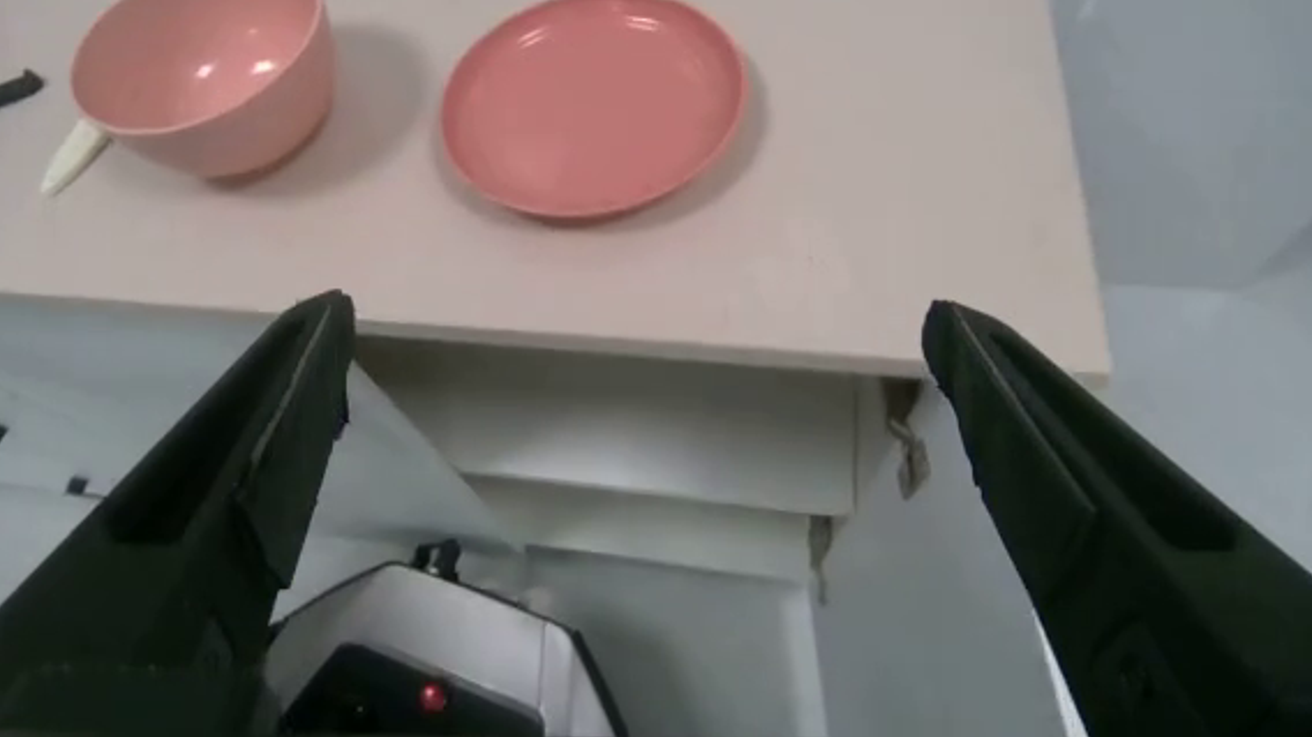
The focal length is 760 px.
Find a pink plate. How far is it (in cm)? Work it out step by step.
Pixel: (592, 102)
Edge pixels: (440, 121), (748, 90)
Apparent size = sqrt((748 - 440)**2 + (121 - 90)**2) = 310 px
Actual size ~ 17.4 cm
Distance from the camera = focal length * actual size / apparent size = 760 * 17.4 / 310 = 42.7 cm
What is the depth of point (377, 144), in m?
0.441
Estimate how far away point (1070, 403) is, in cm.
9.3
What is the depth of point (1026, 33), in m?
0.413
